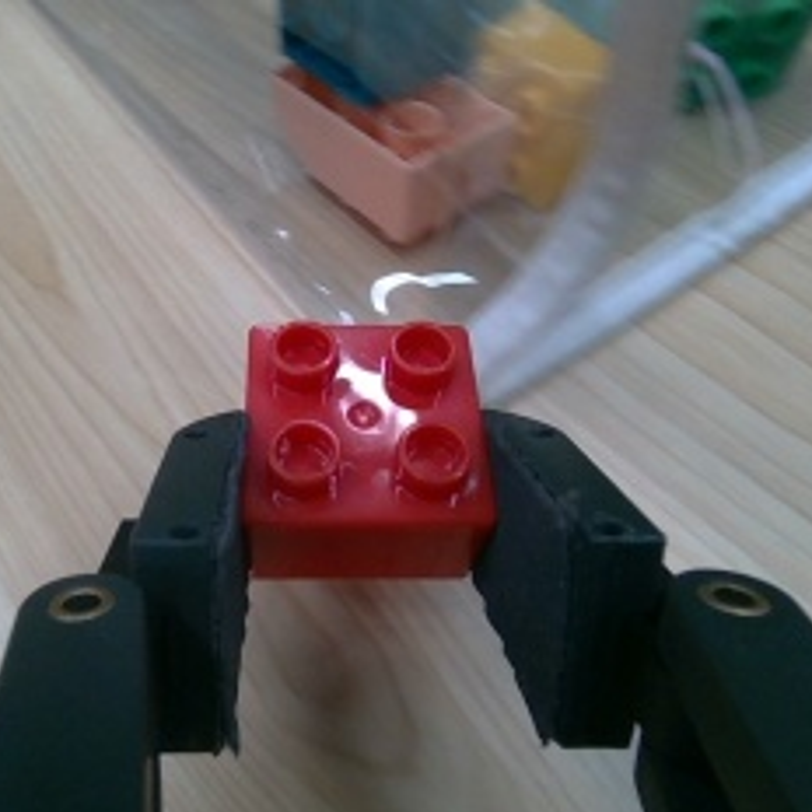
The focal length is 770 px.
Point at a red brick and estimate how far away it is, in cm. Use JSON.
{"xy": [365, 453], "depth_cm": 9.0}
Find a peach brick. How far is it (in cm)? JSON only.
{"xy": [397, 148], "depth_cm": 16.2}
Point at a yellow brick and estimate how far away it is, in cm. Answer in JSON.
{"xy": [544, 96], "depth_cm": 16.0}
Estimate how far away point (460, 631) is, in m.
0.13
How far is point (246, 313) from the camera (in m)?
0.16
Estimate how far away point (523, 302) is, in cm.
13.0
